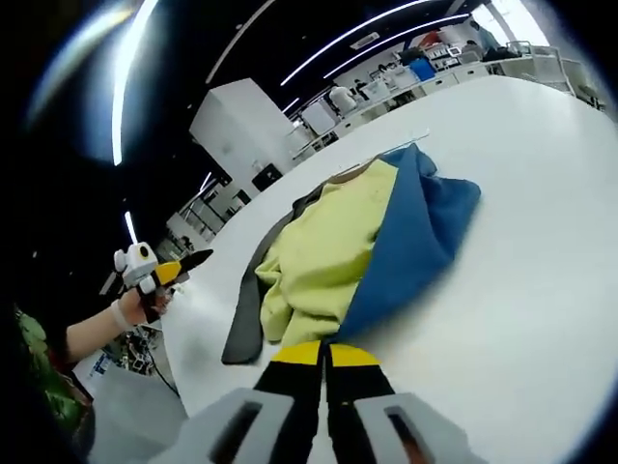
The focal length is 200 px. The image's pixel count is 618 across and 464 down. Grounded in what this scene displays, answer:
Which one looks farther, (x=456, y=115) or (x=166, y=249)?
(x=166, y=249)

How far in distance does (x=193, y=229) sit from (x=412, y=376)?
6.531 meters

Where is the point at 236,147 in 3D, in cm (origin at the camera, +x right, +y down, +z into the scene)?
(-129.9, -153.0, 265.5)

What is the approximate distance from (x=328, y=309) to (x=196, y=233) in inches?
253.86

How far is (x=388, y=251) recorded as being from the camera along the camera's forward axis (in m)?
0.132

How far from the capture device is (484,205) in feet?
0.436

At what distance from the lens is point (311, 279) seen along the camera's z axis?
0.533 feet

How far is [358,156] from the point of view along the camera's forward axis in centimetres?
48.2

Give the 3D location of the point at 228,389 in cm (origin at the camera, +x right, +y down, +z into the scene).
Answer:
(-10.7, 16.4, 17.6)

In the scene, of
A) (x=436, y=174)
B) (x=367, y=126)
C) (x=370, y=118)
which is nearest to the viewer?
(x=436, y=174)

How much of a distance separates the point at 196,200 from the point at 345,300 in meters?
6.375

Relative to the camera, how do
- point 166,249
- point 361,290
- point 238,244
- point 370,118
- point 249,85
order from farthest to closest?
point 166,249 → point 249,85 → point 370,118 → point 238,244 → point 361,290

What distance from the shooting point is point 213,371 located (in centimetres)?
21.8

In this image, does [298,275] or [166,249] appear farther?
[166,249]

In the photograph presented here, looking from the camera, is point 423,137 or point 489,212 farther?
point 423,137

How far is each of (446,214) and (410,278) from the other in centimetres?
6.8

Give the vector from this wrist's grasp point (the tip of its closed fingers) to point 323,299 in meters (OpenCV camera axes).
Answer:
(-0.009, -0.017, 0.021)

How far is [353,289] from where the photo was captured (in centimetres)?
14.5

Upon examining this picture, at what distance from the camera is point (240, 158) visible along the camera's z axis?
277.4 centimetres

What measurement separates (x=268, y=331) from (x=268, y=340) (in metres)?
0.018

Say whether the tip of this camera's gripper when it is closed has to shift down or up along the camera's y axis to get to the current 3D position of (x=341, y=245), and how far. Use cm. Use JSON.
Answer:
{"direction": "up", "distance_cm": 5.7}

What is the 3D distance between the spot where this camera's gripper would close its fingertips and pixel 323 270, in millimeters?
50

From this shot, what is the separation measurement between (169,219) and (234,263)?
6098mm

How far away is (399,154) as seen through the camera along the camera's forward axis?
0.292m

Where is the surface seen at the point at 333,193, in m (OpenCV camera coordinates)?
(0.024, -0.099, 0.369)

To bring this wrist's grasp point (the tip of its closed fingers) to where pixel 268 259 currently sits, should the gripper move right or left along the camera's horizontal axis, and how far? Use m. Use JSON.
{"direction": "left", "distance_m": 0.085}

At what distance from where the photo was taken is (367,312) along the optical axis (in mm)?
124
